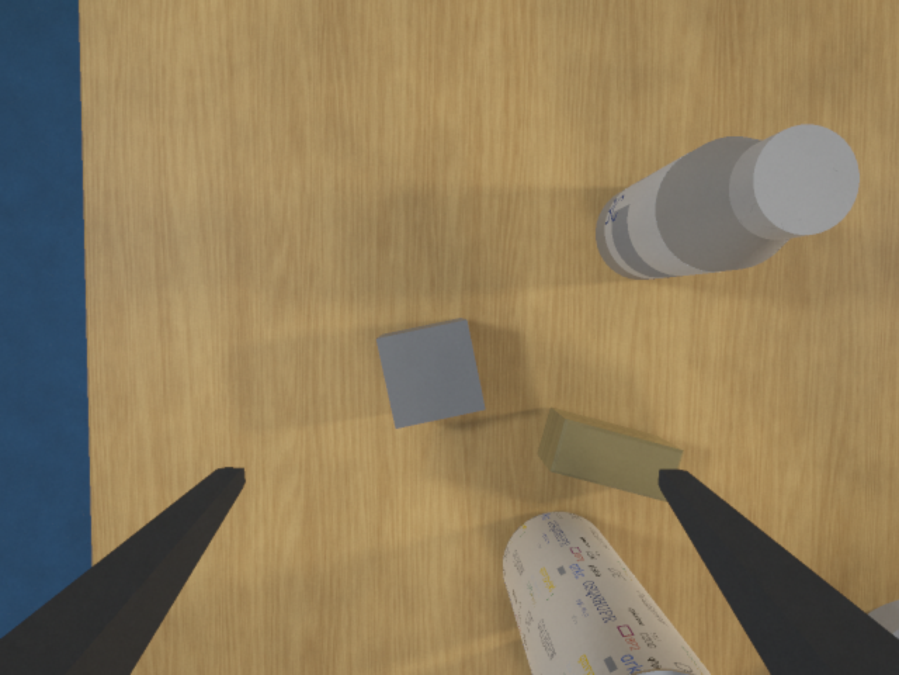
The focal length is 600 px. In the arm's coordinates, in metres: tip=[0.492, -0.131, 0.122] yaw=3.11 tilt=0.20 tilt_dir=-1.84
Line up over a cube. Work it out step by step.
Cube: pixel (430, 373)
Spot straight below the gripper: (437, 393)
Offset right in the image: about -0.003 m
Offset up in the image: about 0.009 m
Image right, in the arm's axes = (cos(yaw), sin(yaw)) = (cos(3.11), sin(3.11)) = (-1.000, 0.032)
Image up, in the arm's axes = (-sin(yaw), cos(yaw)) = (-0.032, -1.000)
Move = offset right * image right + offset up * image up = -0.003 * (-1.000, 0.032) + 0.009 * (-0.032, -1.000) = (0.003, -0.009) m
Goal = tip + move = (0.492, -0.131) + (0.003, -0.009) = (0.495, -0.140) m
Distance to move = sqrt(0.003^2 + (-0.009)^2) = 0.009 m
Lined up before moving (within 0.02 m)? 0.009 < 0.02, so yes
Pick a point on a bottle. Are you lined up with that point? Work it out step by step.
Bottle: pixel (729, 204)
Spot straight below the gripper: (437, 393)
Offset right in the image: about 0.086 m
Offset up in the image: about 0.068 m
Image right, in the arm's axes = (cos(yaw), sin(yaw)) = (cos(3.11), sin(3.11)) = (-1.000, 0.032)
Image up, in the arm's axes = (-sin(yaw), cos(yaw)) = (-0.032, -1.000)
Move = offset right * image right + offset up * image up = 0.086 * (-1.000, 0.032) + 0.068 * (-0.032, -1.000) = (-0.088, -0.065) m
Goal = tip + move = (0.492, -0.131) + (-0.088, -0.065) = (0.404, -0.196) m
Distance to move = sqrt((-0.088)^2 + (-0.065)^2) = 0.109 m
Lined up (within 0.02 m)? 0.109 >= 0.02, so no
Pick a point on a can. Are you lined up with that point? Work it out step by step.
Can: pixel (586, 605)
Spot straight below the gripper: (437, 393)
Offset right in the image: about 0.049 m
Offset up in the image: about -0.064 m
Image right, in the arm's axes = (cos(yaw), sin(yaw)) = (cos(3.11), sin(3.11)) = (-1.000, 0.032)
Image up, in the arm's axes = (-sin(yaw), cos(yaw)) = (-0.032, -1.000)
Move = offset right * image right + offset up * image up = 0.049 * (-1.000, 0.032) + (-0.064) * (-0.032, -1.000) = (-0.047, 0.066) m
Goal = tip + move = (0.492, -0.131) + (-0.047, 0.066) = (0.445, -0.065) m
Distance to move = sqrt((-0.047)^2 + 0.066^2) = 0.081 m
Lined up (within 0.02 m)? 0.081 >= 0.02, so no
